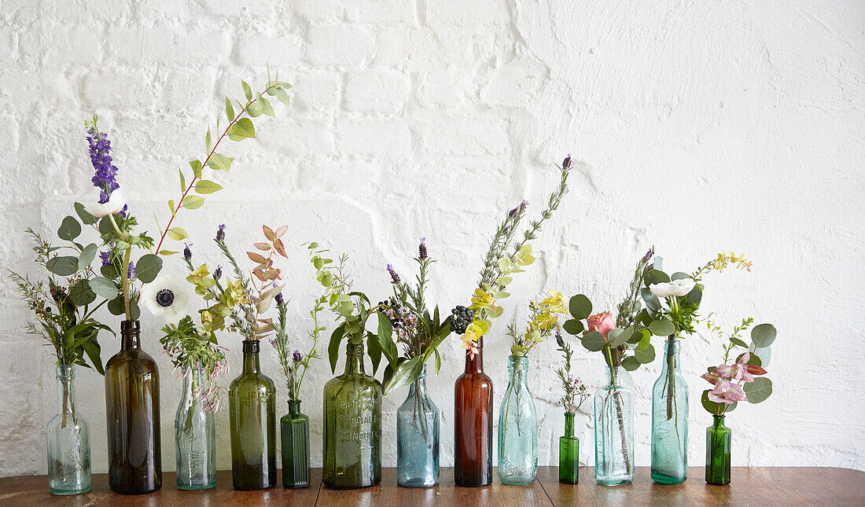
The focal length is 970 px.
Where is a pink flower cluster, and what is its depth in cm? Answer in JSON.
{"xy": [732, 380], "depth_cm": 172.1}
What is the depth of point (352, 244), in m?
1.773
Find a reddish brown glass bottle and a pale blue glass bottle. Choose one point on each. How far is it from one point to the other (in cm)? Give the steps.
Reddish brown glass bottle: pixel (472, 423), depth ≈ 161.8 cm
Pale blue glass bottle: pixel (668, 420), depth ≈ 165.9 cm
Difference in the image plane ≈ 33.8 cm
Depth difference = 165.9 − 161.8 = 4.1 cm
Total distance = √(difference in the image plane² + depth difference²) = √(33.8² + 4.1²) = 34.0 cm
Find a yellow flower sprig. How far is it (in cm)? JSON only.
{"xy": [538, 324], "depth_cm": 164.1}
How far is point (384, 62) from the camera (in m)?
1.799
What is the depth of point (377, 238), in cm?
177.9
